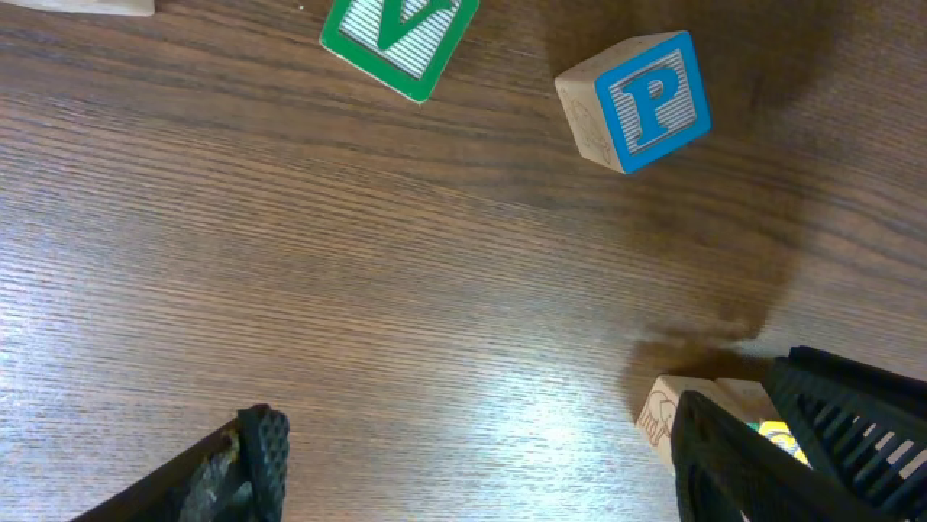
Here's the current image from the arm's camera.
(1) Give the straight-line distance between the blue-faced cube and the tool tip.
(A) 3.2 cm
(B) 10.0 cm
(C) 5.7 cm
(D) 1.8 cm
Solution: B
